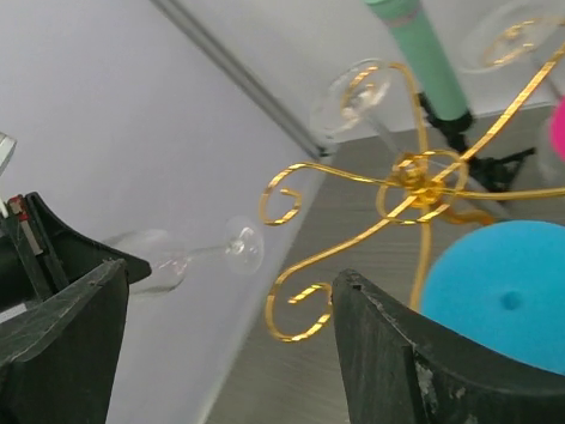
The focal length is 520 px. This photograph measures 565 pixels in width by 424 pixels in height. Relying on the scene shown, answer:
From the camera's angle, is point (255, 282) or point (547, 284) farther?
point (255, 282)

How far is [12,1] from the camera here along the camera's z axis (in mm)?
721

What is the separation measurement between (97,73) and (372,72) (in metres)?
0.556

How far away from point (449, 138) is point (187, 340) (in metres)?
0.561

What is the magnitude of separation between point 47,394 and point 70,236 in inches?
13.92

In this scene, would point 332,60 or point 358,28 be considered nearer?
point 358,28

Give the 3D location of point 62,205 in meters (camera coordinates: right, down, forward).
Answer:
(-0.333, -0.010, 0.756)

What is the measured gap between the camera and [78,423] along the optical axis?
10.2cm

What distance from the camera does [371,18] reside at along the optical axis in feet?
2.483

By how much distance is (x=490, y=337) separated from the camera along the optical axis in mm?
214

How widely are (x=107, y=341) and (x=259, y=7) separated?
0.782 metres

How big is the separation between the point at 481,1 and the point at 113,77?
54.2cm

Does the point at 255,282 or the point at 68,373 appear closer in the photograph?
the point at 68,373

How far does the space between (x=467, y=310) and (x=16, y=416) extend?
195mm

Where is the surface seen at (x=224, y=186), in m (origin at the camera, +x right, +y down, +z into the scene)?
(-0.109, -0.047, 0.950)

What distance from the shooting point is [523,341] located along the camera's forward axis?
205 millimetres

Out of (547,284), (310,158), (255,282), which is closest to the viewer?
(547,284)

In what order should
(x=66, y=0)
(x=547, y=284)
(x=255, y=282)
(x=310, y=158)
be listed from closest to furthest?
1. (x=547, y=284)
2. (x=66, y=0)
3. (x=255, y=282)
4. (x=310, y=158)

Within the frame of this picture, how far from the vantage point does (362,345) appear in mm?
115

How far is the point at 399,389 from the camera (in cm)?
9.0

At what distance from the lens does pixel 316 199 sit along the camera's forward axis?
97.5cm

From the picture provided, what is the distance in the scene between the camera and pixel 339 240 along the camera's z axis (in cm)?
86.0

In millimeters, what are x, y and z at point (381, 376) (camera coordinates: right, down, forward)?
(19, 32, 101)
